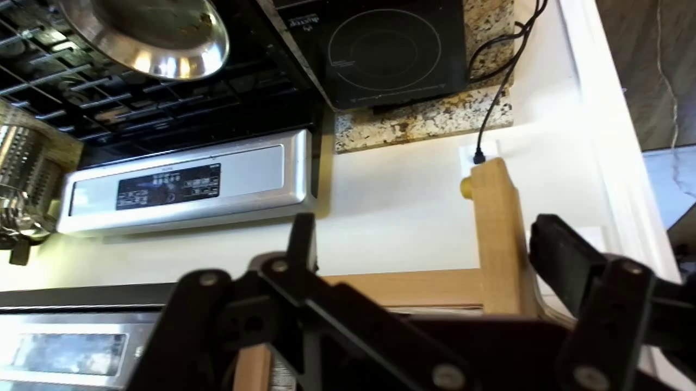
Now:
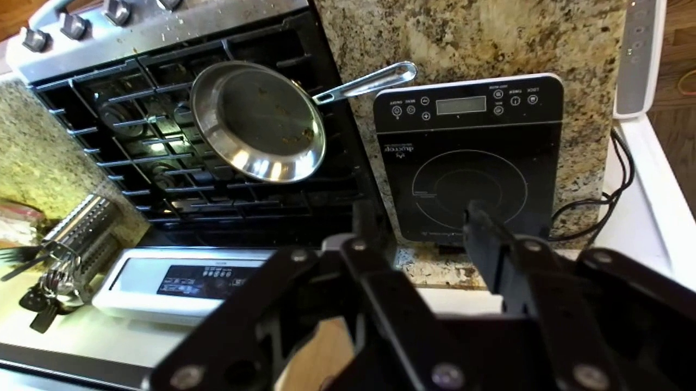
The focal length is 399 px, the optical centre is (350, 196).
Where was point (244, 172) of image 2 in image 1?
[153, 75]
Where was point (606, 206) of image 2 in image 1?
[520, 38]
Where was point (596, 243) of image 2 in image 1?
[514, 76]
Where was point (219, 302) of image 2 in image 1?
[177, 205]
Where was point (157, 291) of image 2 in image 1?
[116, 207]
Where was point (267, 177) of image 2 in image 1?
[178, 75]
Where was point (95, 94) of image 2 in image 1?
out of view
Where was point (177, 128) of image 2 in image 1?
[61, 36]
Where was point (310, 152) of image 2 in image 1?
[213, 41]
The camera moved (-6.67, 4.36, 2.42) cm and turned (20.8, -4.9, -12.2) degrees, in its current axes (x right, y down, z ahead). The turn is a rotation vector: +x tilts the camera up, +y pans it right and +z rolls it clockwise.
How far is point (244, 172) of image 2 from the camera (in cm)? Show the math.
Match in image 1: (153, 75)
Lens distortion: small
Without the rotation = (153, 75) rotated by (-20.8, 4.9, 12.2) degrees = (216, 192)
Parallax in x = 216 − 244 = -28 px
Pixels from centre = 216 − 350 = -134 px
Depth = (focal length × move right − pixels from centre × move ahead) ÷ parallax = (399 × (-6.67) − (-134) × 2.42) ÷ (-28) = (-2661.33 − (-324.28)) ÷ (-28) = -2337.05 ÷ (-28) = 83.5 cm
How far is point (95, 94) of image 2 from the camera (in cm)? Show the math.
Match in image 1: out of view, so can't triangulate
Depth ≈ 88.3 cm
